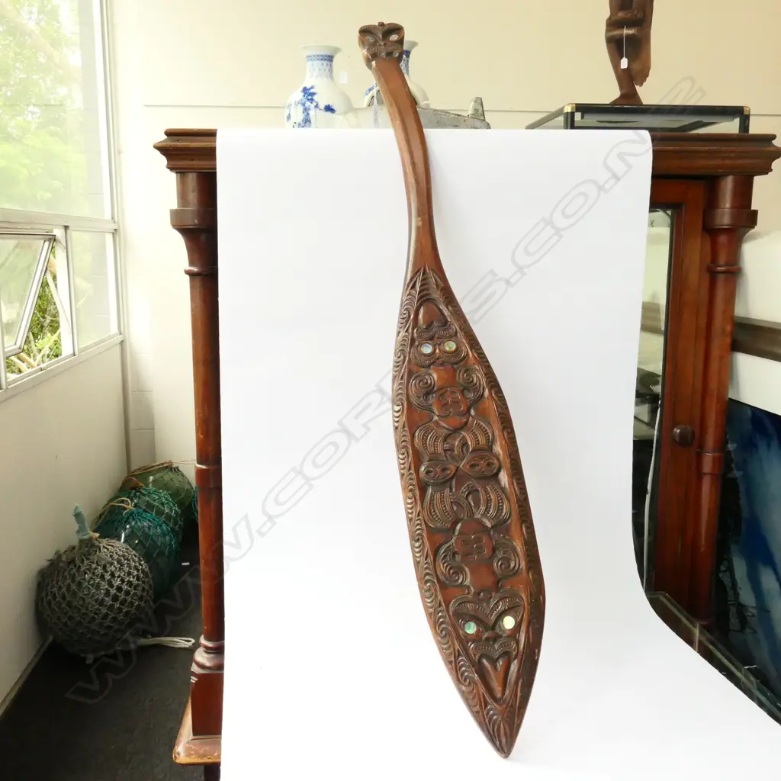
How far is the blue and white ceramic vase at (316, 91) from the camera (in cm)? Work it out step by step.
Opposite edges: (318, 45), (318, 128)
Physical size ≈ 17.5 cm
Apparent size = 128 - 45 = 83 px
Focal length ≈ 960 px
Depth = focal length × physical size / apparent size = 960 × 17.5 / 83 = 202.4 cm
